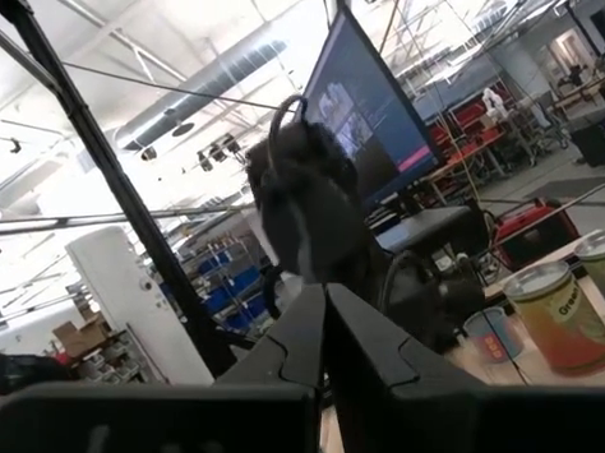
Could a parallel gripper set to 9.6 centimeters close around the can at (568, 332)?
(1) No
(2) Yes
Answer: 2
